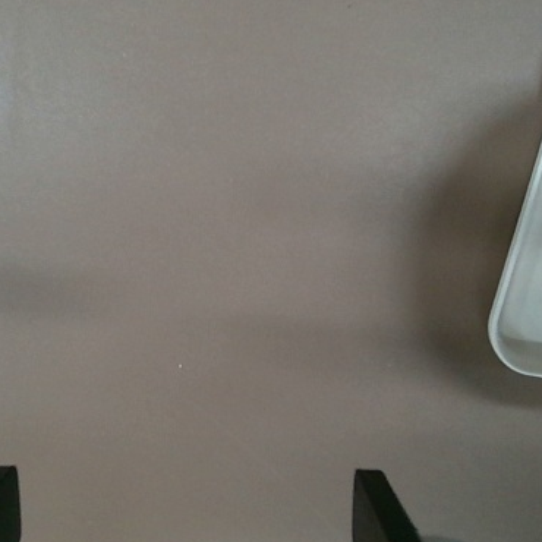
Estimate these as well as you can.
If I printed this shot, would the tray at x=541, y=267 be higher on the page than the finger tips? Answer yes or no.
Yes.

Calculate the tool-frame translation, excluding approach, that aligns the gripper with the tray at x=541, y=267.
8.3 inches right / 2.3 inches up.

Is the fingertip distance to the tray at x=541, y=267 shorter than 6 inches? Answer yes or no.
No.

